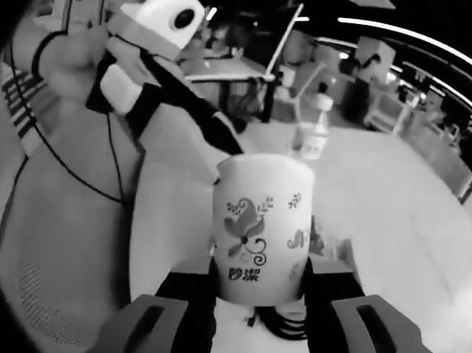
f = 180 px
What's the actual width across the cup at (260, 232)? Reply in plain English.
The width across the cup at (260, 232) works out to 2.2 inches.

